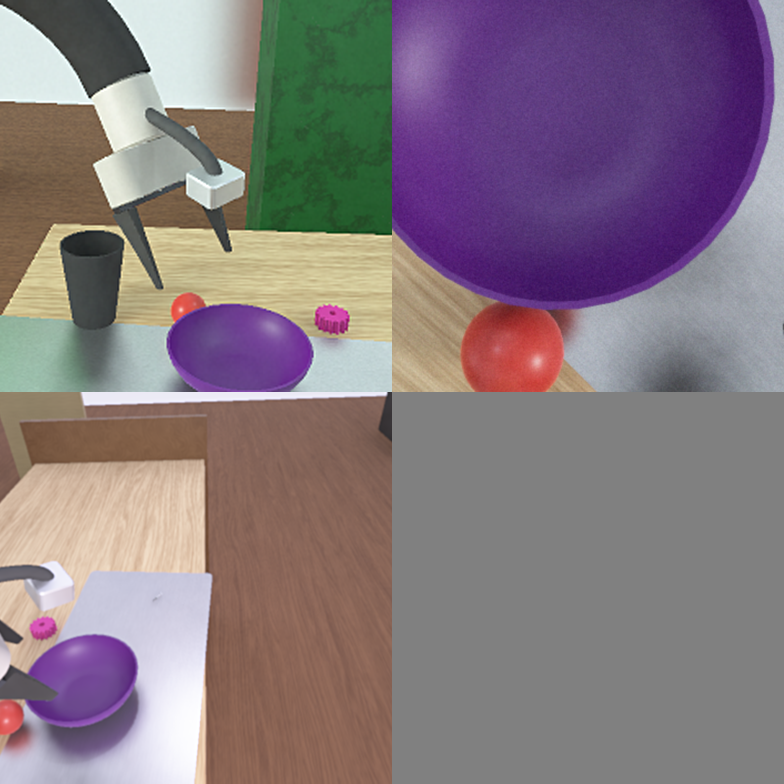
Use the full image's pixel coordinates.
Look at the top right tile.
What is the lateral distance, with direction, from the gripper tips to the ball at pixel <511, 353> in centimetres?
left: 2.2 centimetres

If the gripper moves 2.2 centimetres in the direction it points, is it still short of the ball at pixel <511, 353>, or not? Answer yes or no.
yes

